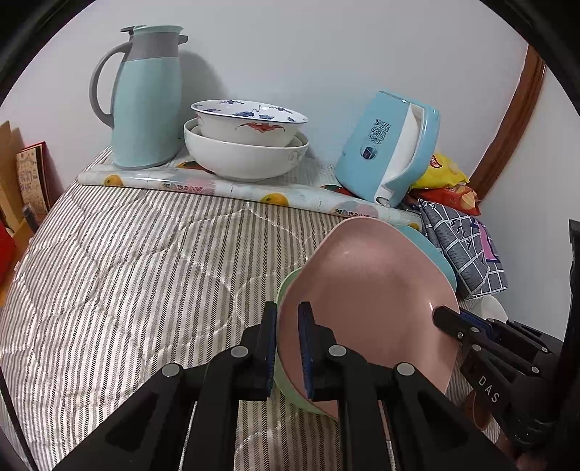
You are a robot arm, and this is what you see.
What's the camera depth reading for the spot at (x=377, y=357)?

13.2 centimetres

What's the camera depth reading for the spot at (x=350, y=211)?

31.7 centimetres

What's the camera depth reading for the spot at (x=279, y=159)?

26.4 centimetres

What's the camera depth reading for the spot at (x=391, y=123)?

27.9 centimetres

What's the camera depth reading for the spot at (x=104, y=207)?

22.7 centimetres

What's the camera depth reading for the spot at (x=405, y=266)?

15.6 centimetres

